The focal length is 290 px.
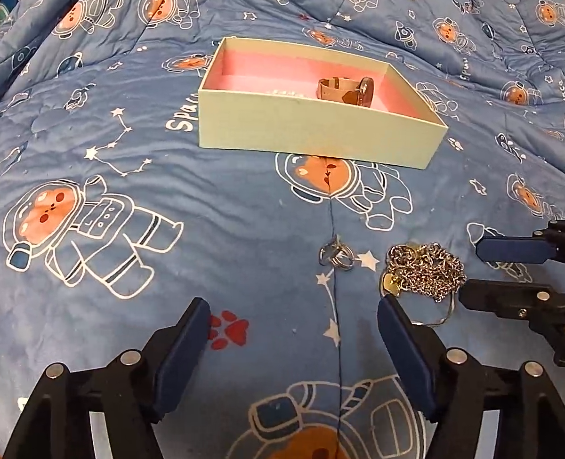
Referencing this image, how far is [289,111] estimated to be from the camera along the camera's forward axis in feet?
0.615

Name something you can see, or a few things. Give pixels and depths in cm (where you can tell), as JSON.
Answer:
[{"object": "watch", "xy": [351, 90]}, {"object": "pale green box", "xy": [315, 132], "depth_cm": 20.3}, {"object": "heaped silver chain", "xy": [431, 271]}, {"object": "blue astronaut quilt", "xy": [108, 170], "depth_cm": 17.5}, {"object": "silver ring", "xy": [336, 257]}]

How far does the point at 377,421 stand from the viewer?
0.326 feet

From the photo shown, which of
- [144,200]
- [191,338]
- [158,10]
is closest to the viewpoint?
[191,338]

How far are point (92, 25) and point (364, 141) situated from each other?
41.5cm

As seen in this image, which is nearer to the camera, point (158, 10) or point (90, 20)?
point (90, 20)

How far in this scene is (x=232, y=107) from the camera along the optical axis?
0.181 metres

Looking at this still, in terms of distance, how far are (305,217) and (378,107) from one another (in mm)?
207

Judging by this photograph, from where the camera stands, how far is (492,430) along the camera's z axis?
9.3cm

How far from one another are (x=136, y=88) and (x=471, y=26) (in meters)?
0.722

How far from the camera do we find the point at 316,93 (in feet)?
0.959

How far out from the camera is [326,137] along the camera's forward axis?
0.677ft

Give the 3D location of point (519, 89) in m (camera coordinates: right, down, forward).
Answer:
(0.498, -0.295, 0.402)

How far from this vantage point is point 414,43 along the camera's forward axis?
449 millimetres

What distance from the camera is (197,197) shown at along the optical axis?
170 mm

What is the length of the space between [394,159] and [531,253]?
135mm

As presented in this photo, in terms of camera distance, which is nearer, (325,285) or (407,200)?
(325,285)

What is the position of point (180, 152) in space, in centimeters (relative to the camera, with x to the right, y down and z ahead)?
(-7.5, -5.6, 19.7)
